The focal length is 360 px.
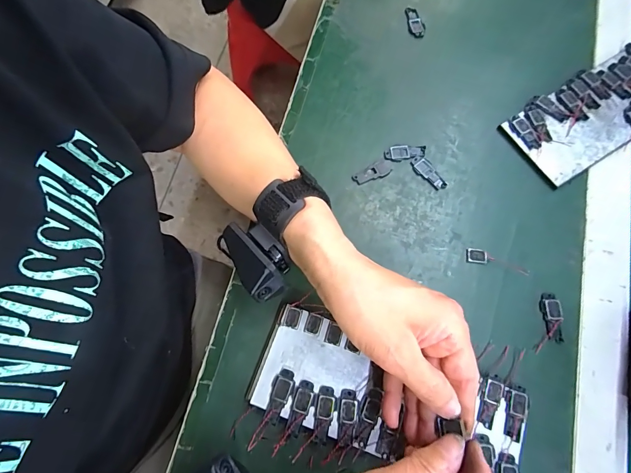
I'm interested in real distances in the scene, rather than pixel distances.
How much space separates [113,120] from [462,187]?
300mm

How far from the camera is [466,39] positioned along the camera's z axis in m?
0.388

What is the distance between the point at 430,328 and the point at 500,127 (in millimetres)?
243

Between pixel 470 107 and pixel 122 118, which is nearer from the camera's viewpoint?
pixel 122 118

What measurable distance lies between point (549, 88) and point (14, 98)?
0.440 metres

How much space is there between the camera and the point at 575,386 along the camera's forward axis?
0.292 m

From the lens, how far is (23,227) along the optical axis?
0.680 feet

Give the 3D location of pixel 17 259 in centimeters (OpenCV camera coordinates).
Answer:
(-17.3, 1.4, 20.8)

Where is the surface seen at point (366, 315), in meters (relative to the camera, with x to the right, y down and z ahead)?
(0.031, 0.048, 0.215)

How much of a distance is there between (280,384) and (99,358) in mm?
144

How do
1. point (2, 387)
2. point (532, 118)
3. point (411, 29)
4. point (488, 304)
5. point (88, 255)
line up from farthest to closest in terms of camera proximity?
point (411, 29) > point (532, 118) > point (488, 304) > point (88, 255) > point (2, 387)

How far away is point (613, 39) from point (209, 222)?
3.219 feet

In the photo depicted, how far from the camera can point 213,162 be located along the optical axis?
30.1 cm

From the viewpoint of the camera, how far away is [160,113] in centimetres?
27.6

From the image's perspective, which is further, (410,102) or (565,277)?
(410,102)

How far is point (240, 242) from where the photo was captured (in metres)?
0.288

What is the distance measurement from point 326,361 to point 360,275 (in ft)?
0.319

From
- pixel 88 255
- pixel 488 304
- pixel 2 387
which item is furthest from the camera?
pixel 488 304

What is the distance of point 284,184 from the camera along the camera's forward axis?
26.5 cm

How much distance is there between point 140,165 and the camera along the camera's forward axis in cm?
29.2

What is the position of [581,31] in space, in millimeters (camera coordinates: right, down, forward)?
(283, -219, 380)

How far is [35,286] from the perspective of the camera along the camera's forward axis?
0.219m

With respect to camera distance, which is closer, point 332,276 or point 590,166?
point 332,276
